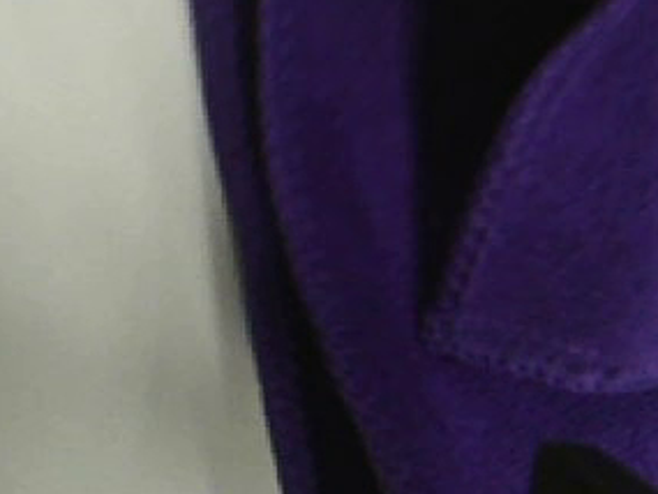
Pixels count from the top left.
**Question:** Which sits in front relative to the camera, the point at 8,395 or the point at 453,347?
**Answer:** point at 8,395

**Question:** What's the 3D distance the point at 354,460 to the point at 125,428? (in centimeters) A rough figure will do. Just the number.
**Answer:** 3

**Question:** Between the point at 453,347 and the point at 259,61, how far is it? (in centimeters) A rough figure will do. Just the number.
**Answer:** 5

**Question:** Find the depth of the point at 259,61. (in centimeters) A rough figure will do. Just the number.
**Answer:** 14

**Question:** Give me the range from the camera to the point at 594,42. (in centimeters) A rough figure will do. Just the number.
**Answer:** 14

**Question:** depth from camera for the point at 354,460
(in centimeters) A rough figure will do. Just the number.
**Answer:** 15

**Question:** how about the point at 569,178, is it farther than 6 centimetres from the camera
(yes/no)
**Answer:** Yes

